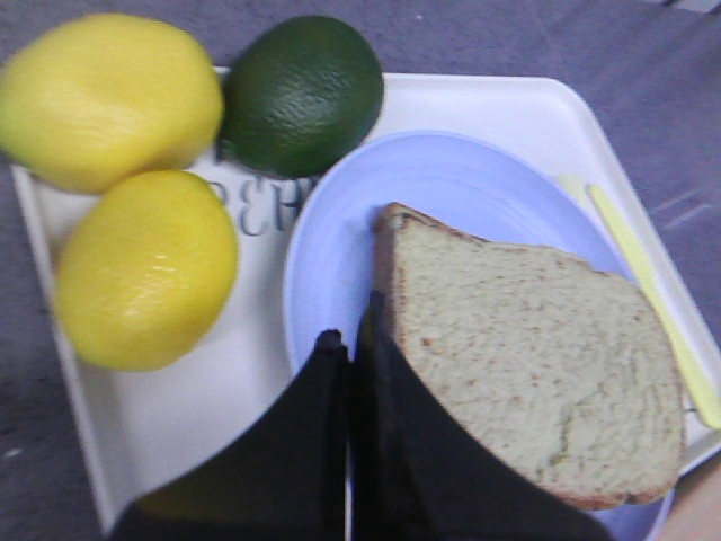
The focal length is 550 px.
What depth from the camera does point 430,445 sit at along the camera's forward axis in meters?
0.076

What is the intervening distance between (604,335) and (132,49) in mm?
231

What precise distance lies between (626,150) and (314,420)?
44.9 cm

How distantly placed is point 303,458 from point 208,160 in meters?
0.219

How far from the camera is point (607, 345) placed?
0.254m

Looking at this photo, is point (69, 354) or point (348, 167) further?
point (348, 167)

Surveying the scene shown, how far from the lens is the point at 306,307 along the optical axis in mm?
263

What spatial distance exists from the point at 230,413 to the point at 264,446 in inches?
6.54

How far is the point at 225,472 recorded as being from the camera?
67 millimetres

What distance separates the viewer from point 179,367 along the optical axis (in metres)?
0.227

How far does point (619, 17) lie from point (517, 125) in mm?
248

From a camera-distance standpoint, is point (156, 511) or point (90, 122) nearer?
point (156, 511)

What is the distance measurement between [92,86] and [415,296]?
0.145 meters

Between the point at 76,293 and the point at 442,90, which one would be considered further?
the point at 442,90

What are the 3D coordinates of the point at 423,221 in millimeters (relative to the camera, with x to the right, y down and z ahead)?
(28, -11, 250)

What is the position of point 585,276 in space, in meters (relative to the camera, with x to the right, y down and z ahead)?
(0.106, 0.015, 0.263)

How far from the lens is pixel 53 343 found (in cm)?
21.2

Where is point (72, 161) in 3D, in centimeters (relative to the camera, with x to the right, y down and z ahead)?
(-10.1, -2.9, 19.4)

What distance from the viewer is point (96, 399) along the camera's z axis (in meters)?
0.208

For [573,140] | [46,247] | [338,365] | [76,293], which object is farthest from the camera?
[573,140]

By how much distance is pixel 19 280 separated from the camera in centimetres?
21.4

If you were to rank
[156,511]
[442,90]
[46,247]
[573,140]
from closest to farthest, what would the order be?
[156,511]
[46,247]
[442,90]
[573,140]

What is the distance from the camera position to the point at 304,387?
0.096m
